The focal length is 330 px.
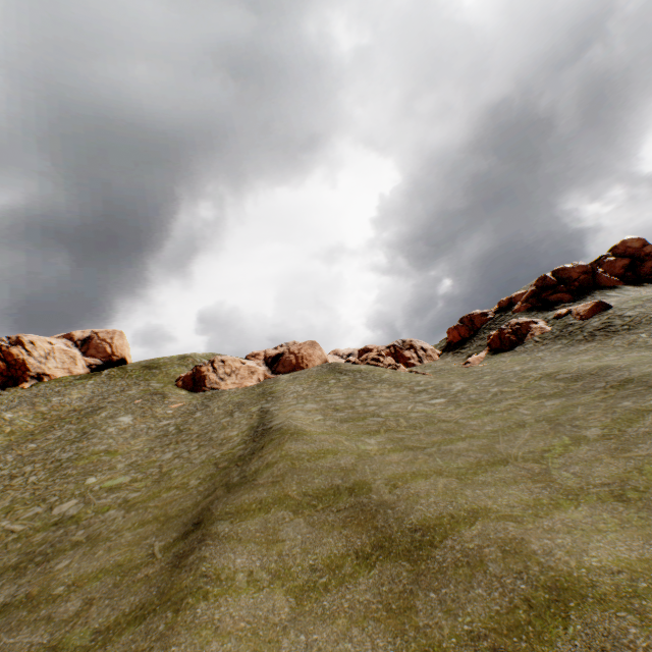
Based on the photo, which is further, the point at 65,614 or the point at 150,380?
the point at 150,380

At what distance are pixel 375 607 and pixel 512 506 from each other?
4.94 meters

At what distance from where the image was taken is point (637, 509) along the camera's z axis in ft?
27.6

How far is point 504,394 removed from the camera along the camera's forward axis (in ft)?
72.0

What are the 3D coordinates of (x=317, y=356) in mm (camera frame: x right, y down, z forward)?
(-1390, 4823, 52312)

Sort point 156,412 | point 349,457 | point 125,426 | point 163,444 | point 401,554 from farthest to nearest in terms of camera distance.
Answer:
point 156,412 → point 125,426 → point 163,444 → point 349,457 → point 401,554

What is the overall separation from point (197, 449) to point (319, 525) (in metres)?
16.3

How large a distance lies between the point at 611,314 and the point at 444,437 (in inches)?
987

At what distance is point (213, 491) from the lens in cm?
1530

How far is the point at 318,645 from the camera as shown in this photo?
6871mm

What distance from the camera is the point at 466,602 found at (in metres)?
6.91

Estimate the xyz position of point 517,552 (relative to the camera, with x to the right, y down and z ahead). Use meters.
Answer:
(4.46, 5.29, 7.61)

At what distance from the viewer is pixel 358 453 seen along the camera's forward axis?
15312mm

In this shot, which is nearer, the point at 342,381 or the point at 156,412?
the point at 342,381

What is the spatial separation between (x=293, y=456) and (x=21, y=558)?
12.9m

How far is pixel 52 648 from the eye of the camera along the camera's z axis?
860 cm

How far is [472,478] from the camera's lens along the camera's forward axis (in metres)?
11.8

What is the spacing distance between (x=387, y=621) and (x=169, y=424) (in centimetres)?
3248

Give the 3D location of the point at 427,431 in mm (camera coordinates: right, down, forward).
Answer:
(5529, 5751, 17781)

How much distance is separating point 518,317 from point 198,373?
47370 mm

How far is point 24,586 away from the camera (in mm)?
12336

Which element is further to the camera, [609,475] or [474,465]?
[474,465]

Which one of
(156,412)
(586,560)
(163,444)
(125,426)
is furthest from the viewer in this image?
(156,412)
